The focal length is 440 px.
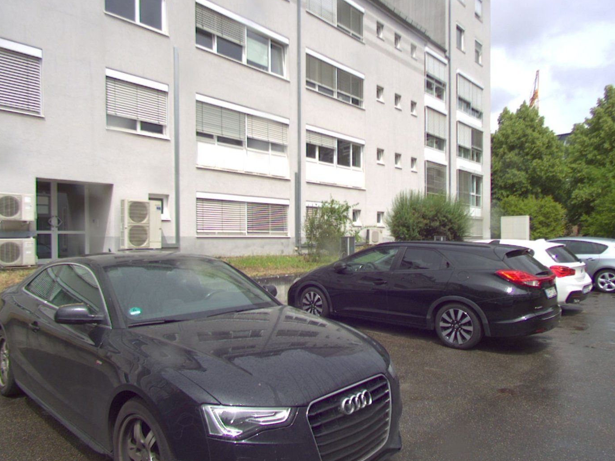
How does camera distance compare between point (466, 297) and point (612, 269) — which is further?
point (612, 269)

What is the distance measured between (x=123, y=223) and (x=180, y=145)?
3.19 m

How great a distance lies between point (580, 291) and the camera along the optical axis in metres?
8.17

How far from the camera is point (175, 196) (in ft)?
44.4

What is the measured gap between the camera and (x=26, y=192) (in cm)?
1059

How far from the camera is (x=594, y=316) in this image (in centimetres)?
840

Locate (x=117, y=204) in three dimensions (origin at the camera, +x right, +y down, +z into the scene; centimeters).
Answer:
(-525, -69, 1223)

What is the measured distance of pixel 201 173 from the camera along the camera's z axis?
14.3 metres

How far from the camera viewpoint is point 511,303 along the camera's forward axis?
5616 mm

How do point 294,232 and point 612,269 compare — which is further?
point 294,232

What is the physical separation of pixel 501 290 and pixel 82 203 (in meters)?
12.2

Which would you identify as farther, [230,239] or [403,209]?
[403,209]

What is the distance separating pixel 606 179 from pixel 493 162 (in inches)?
647

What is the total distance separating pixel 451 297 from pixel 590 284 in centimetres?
417

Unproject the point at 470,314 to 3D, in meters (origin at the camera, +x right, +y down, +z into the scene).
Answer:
(2.17, 1.09, 5.91)

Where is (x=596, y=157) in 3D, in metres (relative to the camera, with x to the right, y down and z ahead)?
(24.55, -6.07, 38.14)

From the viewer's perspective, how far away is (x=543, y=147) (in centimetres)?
3908

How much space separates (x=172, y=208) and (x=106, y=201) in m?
1.87

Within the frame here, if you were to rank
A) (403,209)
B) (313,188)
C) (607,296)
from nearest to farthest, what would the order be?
(607,296) → (403,209) → (313,188)

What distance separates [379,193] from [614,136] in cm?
2691

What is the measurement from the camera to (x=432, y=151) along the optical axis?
87.3ft

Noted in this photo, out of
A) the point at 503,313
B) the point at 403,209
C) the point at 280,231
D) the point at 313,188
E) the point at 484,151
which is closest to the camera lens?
the point at 503,313

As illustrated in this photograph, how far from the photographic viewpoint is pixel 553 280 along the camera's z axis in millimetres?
5799
